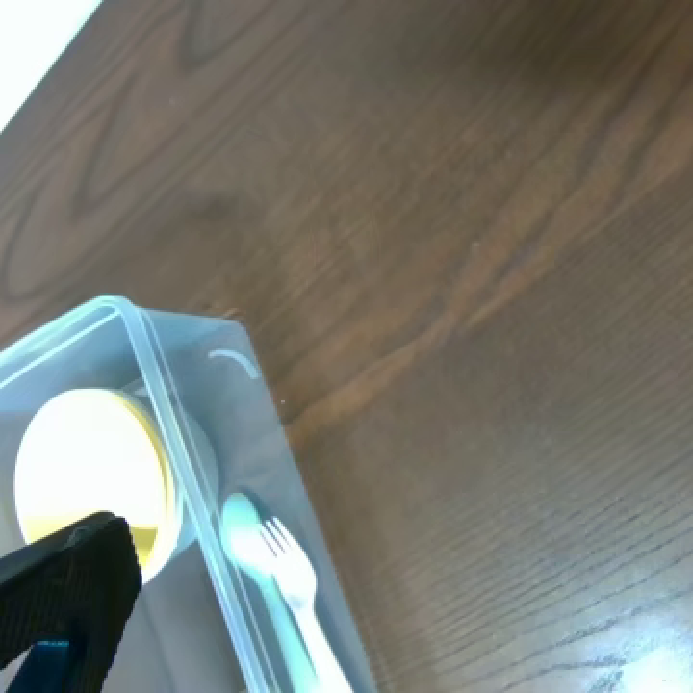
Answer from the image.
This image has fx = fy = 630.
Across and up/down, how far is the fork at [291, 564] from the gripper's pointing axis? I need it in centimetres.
Left: 8.2 cm / down: 20.5 cm
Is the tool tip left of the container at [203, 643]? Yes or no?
No
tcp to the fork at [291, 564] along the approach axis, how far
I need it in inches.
Approx. 8.4 in
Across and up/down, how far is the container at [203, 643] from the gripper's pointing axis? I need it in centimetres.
Left: 14.8 cm / down: 27.7 cm
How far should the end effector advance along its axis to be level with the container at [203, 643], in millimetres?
Approx. 216 mm
